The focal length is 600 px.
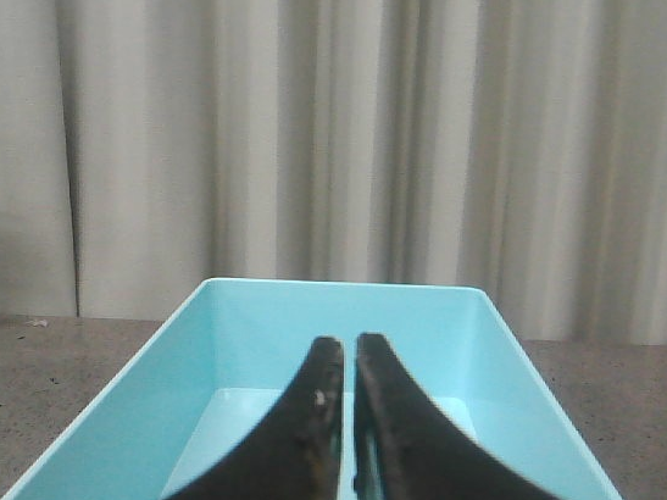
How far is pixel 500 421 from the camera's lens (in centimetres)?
40.5

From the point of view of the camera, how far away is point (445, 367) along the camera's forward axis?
52.1cm

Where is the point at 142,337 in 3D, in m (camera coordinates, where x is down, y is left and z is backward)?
(0.093, 0.204, -0.651)

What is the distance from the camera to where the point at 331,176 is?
69.1 centimetres

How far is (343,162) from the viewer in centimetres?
67.8

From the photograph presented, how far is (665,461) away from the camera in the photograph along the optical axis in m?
0.459

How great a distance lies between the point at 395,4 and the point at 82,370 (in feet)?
1.577

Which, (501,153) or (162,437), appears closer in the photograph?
(162,437)

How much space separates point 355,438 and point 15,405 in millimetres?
492

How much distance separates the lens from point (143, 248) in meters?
0.688

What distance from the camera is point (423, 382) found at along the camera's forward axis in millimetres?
524

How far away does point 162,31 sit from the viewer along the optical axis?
62.4cm

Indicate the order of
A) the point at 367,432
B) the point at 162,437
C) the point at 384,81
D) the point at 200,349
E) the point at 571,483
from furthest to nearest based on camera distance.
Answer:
the point at 384,81
the point at 200,349
the point at 162,437
the point at 571,483
the point at 367,432

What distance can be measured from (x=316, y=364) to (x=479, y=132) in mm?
599

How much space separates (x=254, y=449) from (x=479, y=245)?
648 mm

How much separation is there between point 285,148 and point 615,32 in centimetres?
37.3

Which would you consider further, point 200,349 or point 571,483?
point 200,349

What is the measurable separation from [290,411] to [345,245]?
61.7 cm

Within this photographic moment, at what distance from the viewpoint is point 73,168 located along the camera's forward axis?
2.229 ft

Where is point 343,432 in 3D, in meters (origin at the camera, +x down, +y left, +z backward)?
(0.027, -0.001, -0.089)

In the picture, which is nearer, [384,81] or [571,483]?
[571,483]

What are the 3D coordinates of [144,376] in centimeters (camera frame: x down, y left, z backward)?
(7.5, 11.3, -36.5)

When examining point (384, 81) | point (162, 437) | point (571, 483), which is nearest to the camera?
point (571, 483)
